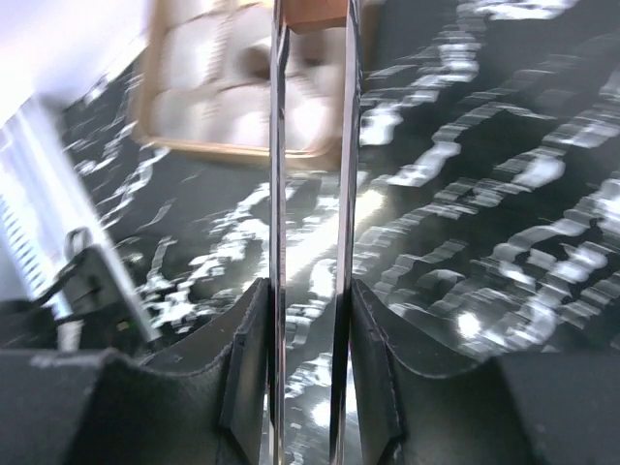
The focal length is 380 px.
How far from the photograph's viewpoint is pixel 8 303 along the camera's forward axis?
289 millimetres

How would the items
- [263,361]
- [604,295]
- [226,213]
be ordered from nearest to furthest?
[263,361], [604,295], [226,213]

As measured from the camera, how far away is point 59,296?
420 mm

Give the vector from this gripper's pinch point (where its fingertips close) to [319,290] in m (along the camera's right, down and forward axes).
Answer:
(0.006, 0.027, 0.181)

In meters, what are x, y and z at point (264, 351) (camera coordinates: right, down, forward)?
(-0.013, 0.030, 0.100)

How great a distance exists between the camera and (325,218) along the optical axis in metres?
0.331

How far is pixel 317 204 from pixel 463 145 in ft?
0.420

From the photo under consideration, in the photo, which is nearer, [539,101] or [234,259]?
[539,101]

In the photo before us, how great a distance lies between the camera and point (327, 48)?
310mm

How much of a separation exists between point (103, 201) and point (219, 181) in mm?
150

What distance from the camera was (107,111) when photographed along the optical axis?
41.8cm

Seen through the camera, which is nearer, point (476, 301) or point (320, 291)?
point (476, 301)

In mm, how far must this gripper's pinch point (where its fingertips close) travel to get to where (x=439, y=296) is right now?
182

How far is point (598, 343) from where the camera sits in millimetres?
262

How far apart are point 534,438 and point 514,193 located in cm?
29.1

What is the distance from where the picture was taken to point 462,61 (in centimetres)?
29.8

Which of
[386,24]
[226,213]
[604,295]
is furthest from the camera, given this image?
[226,213]

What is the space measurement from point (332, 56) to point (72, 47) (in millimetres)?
333

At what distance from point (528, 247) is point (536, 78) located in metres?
0.126

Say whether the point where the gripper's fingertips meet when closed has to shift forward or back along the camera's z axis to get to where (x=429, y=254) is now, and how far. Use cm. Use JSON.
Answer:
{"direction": "forward", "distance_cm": 15.2}

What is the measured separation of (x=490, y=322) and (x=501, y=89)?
0.178 meters

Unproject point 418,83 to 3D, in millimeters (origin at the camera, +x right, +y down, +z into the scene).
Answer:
(85, -125, 309)

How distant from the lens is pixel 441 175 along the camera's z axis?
30.1 centimetres

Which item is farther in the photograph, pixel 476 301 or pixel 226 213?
pixel 226 213

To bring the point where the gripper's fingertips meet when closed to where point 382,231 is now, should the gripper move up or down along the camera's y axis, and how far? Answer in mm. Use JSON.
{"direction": "up", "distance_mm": 24}

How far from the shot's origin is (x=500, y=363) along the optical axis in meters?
0.033

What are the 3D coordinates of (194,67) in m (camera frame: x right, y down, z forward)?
(-0.109, -0.154, 0.343)
